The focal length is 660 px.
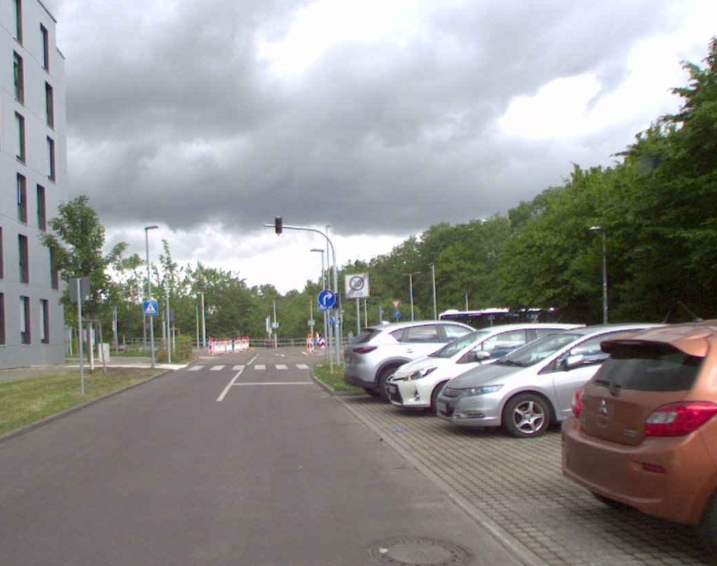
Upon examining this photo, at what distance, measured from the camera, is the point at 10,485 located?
6254 mm

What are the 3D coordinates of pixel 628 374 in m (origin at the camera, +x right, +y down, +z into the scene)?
(1.83, 0.65, 5.00)

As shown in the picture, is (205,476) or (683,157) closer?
(205,476)

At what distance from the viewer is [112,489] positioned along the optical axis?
6.26 metres

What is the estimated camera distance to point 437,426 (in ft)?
33.8

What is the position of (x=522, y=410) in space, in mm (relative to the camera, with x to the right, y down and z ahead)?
(2075, 1690, 9158)

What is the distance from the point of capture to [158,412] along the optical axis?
12895mm

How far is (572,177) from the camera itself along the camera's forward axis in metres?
25.8

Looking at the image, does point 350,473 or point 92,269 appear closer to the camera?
point 350,473

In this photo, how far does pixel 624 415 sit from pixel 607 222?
13.9 metres

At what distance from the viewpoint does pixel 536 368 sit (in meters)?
9.31

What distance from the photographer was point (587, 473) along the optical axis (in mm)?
5003

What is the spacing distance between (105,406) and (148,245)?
15.6 meters

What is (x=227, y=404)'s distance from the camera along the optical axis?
14.4 metres

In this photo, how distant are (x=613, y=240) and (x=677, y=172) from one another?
140 inches

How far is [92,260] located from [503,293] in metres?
15.2

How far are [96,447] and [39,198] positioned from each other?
27014 mm

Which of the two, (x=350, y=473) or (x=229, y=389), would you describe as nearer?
(x=350, y=473)

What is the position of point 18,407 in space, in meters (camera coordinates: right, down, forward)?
(-7.05, 2.52, 12.63)

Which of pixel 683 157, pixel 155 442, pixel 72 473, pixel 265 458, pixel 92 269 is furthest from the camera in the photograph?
pixel 92 269

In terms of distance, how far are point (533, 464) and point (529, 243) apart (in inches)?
695

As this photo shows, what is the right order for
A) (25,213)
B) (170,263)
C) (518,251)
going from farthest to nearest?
1. (170,263)
2. (25,213)
3. (518,251)

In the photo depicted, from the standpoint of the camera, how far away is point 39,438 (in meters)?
9.38
